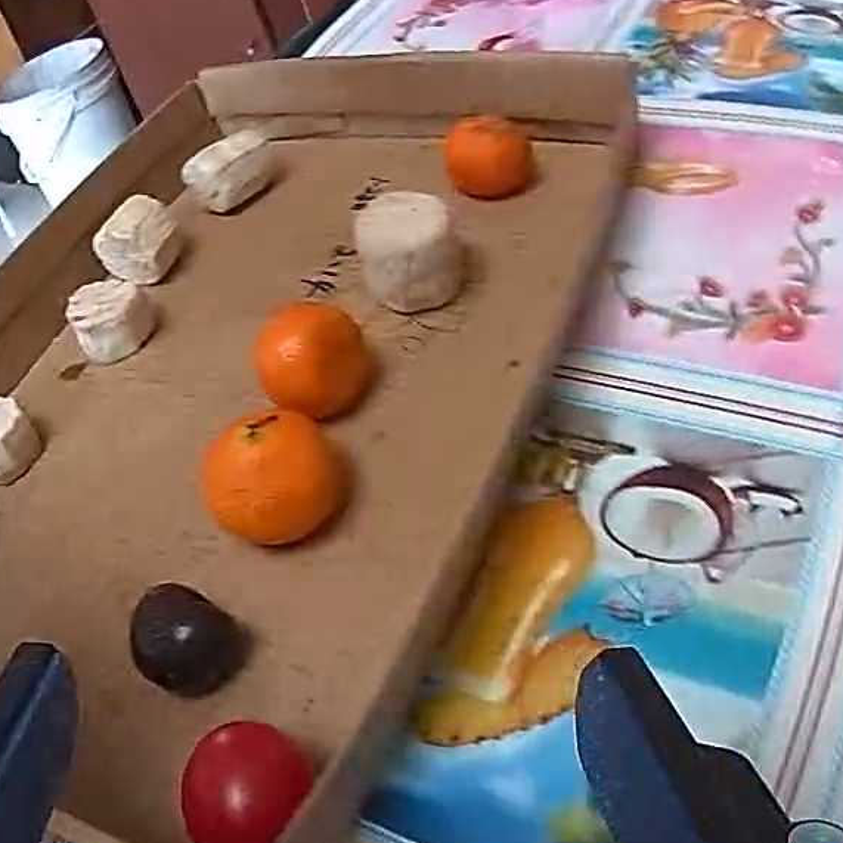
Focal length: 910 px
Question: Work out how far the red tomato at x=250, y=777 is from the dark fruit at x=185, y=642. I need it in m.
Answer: 0.048

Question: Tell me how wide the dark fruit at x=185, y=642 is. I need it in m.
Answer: 0.029

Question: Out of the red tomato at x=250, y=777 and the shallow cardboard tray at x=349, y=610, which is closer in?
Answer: red tomato

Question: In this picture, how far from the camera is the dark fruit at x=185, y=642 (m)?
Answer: 0.205

